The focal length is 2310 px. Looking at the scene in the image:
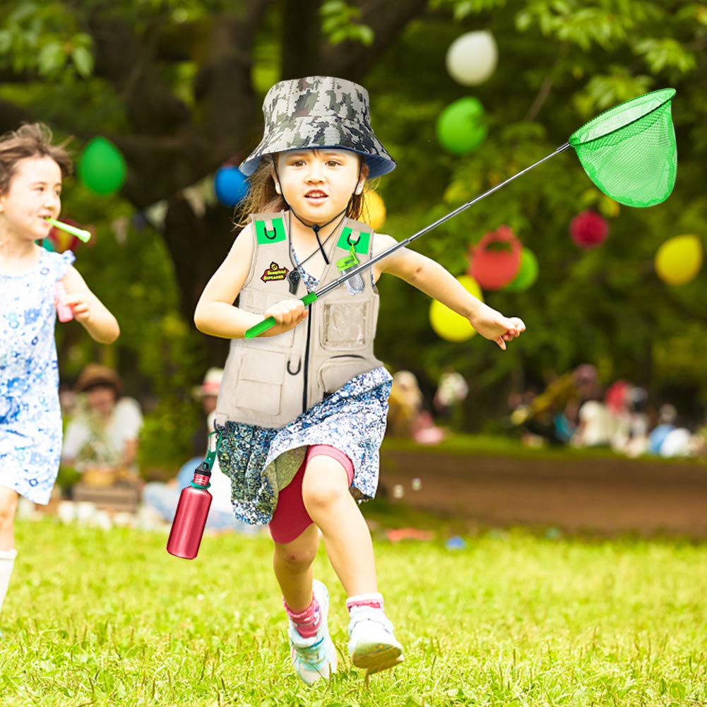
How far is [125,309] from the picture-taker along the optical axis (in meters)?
33.6

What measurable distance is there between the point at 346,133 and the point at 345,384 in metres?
0.73

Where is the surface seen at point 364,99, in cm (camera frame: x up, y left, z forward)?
(77, -3, 699)

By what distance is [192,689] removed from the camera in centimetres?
647

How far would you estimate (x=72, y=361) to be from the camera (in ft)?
229

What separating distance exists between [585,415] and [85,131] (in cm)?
2702

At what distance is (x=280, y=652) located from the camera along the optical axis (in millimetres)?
8047

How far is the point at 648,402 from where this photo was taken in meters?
60.3

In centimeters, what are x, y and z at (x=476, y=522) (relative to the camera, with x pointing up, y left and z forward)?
(-173, -126, 2368)

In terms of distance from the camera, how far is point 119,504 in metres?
19.3

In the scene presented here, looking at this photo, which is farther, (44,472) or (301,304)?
(44,472)

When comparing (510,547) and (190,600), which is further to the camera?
(510,547)

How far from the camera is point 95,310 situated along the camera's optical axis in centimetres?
788

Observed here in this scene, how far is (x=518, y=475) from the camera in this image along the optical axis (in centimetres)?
2969

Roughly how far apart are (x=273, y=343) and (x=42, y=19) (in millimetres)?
9039

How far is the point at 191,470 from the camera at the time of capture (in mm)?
17260

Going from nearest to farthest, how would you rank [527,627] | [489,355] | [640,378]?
1. [527,627]
2. [489,355]
3. [640,378]

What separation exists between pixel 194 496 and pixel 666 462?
24188 millimetres

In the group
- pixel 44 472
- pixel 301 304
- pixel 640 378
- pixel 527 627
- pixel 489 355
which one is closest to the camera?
pixel 301 304

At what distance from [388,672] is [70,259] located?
6.60 ft

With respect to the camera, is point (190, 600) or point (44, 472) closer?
point (44, 472)

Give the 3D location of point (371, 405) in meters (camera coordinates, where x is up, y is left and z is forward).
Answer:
(-0.15, -0.05, 6.82)

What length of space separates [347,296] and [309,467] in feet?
2.04
